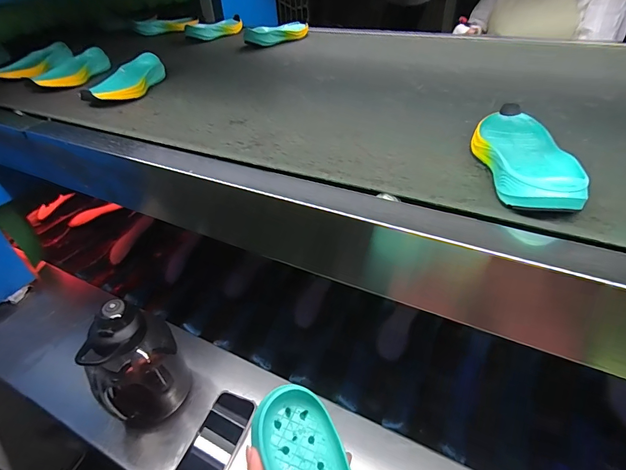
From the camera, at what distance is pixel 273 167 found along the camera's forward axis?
0.44m

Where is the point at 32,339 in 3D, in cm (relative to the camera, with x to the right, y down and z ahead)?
(-59.8, 22.3, 78.0)

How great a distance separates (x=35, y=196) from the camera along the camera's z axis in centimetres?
88.5

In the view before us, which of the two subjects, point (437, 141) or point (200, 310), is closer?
point (437, 141)

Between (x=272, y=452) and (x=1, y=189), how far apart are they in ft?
2.77

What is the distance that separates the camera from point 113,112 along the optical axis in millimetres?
609

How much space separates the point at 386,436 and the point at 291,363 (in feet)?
0.80

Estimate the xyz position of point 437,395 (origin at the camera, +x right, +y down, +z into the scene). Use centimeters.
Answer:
(24.0, 30.8, 70.2)

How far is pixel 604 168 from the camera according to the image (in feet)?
1.29

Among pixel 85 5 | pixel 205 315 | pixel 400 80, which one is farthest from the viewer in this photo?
pixel 85 5

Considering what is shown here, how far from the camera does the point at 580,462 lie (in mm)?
616

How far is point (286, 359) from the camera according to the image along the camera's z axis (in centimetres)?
76.4

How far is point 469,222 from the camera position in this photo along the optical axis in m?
0.34

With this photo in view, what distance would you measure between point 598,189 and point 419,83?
0.37 meters

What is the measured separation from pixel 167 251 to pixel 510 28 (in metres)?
1.35

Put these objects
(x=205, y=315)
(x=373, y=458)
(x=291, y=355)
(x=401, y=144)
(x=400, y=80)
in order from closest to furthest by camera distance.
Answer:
(x=401, y=144), (x=373, y=458), (x=400, y=80), (x=291, y=355), (x=205, y=315)

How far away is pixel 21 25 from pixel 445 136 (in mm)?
979

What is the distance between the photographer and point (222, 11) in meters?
1.22

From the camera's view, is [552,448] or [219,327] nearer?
[552,448]

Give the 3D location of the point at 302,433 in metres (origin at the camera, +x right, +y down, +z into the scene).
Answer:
(-0.010, 0.175, 0.323)

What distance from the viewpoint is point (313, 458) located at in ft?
1.03

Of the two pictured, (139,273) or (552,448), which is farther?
(139,273)

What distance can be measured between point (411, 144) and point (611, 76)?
45.0 cm
